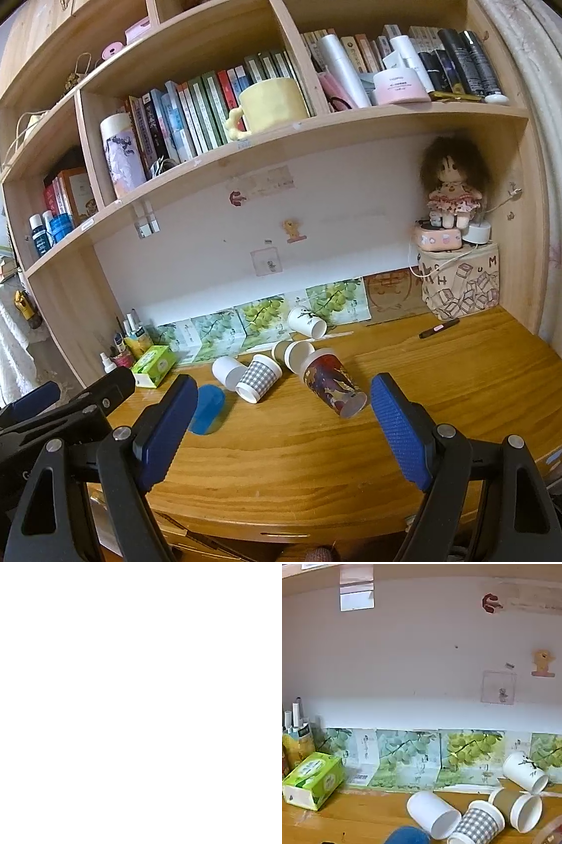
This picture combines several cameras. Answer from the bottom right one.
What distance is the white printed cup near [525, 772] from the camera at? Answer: 587 millimeters
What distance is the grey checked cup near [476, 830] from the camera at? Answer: 428 millimeters
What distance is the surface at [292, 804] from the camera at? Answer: 604 millimeters
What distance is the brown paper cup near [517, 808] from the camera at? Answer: 466 millimeters
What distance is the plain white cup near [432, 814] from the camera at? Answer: 477 millimeters
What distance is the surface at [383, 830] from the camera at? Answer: 518 millimeters
